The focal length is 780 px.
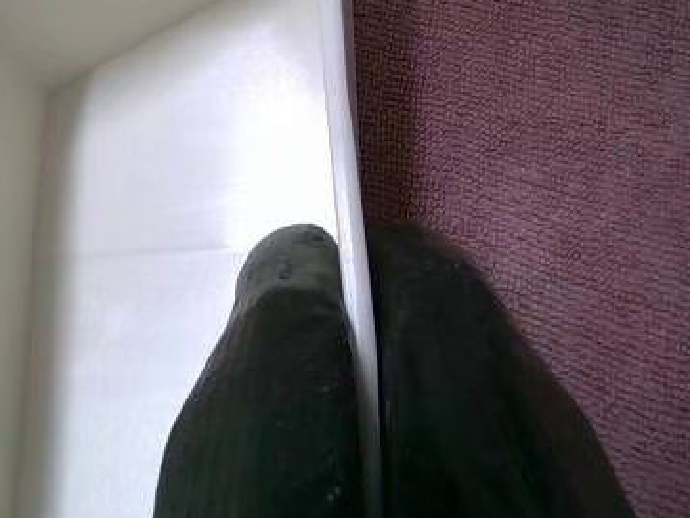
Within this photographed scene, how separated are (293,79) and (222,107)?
0.013 meters

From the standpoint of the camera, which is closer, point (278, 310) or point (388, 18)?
point (278, 310)

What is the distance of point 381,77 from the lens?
0.132 meters

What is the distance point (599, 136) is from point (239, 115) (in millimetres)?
57

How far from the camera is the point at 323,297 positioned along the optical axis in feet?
0.241

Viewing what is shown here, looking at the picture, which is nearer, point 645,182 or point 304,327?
point 304,327

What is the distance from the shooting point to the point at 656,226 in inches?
4.44

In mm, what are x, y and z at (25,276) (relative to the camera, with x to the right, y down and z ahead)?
(-55, 3, 130)

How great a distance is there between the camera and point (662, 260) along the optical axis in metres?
0.111

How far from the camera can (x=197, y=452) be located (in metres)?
0.063

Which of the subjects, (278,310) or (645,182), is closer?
(278,310)

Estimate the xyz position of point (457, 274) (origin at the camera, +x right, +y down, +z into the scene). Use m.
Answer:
(0.010, 0.001, 0.074)

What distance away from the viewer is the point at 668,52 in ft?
0.394

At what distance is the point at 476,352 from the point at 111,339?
7.9cm

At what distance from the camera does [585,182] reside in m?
0.117

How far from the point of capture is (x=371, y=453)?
66mm

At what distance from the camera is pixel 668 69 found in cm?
11.9

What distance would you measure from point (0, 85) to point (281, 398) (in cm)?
9.6

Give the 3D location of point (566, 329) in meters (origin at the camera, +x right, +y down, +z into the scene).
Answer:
(0.030, 0.010, 0.111)

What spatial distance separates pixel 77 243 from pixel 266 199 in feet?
0.111
